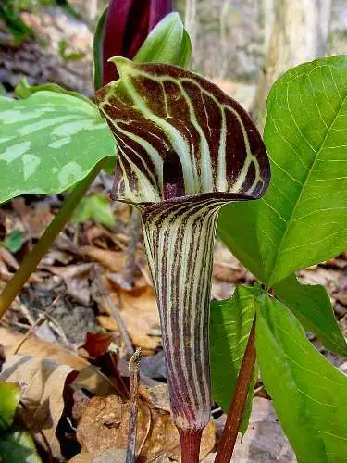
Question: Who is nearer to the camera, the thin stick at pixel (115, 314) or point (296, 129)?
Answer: point (296, 129)

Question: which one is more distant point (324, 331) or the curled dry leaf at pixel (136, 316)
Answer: curled dry leaf at pixel (136, 316)

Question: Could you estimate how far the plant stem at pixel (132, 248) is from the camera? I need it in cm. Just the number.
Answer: 38.5

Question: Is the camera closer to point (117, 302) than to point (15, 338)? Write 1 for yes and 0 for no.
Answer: 0

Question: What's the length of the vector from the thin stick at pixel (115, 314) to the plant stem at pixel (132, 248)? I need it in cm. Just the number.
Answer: 3.2

